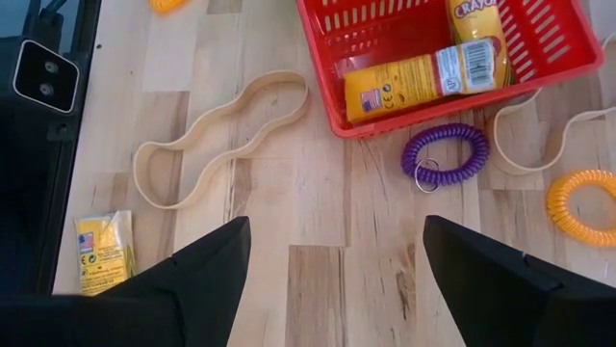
Q: How far are you from the orange coil at (589, 177)? Measure from the fingertips. Measure in m.
A: 0.197 m
Q: Shift the hand to face the red basket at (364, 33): how much over and up or down in m?
A: 0.028 m right; 0.073 m up
Q: Distance the end effector must still advance to draw even with the red basket in m?
A: 0.171 m
